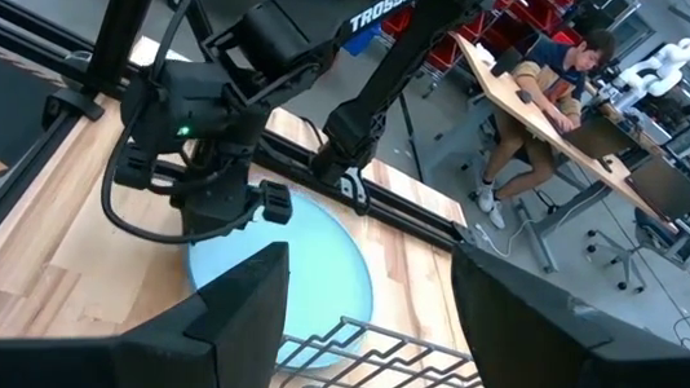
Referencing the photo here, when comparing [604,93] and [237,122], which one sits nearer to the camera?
[237,122]

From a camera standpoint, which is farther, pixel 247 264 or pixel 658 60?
pixel 658 60

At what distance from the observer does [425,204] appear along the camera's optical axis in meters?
0.906

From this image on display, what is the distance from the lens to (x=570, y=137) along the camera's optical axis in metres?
2.405

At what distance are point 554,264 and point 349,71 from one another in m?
2.044

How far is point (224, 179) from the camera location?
1.286 ft

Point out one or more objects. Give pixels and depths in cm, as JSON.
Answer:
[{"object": "desk", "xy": [540, 119], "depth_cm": 236.7}]

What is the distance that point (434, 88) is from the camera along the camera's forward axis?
3905 millimetres

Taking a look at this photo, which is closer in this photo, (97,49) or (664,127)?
(97,49)

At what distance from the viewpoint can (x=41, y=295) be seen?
37.3 cm

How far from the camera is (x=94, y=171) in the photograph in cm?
48.4

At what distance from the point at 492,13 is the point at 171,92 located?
368.7cm

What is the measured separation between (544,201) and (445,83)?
152.1 cm

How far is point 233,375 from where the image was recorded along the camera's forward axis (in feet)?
0.210

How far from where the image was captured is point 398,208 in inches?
32.31

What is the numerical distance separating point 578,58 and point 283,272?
9.945 ft

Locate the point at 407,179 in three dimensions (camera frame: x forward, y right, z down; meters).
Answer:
(0.934, 0.137, -0.033)

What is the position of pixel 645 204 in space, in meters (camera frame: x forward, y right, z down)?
(2.594, 1.825, 0.066)
